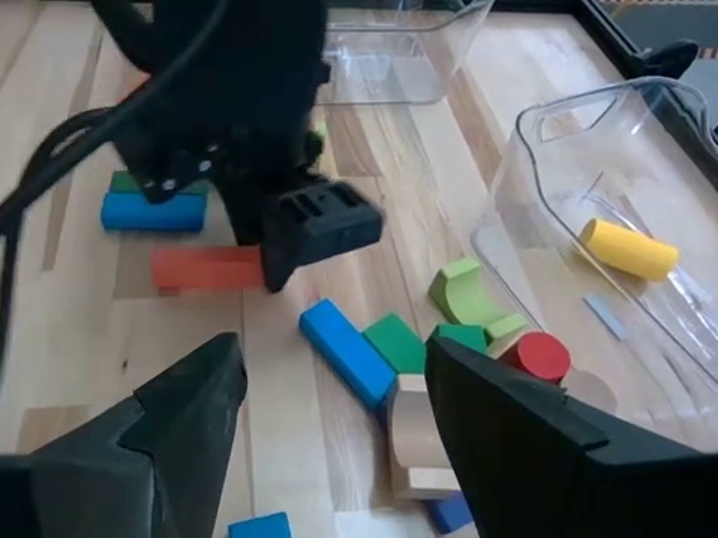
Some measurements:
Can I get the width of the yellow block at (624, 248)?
approximately 2.9 cm
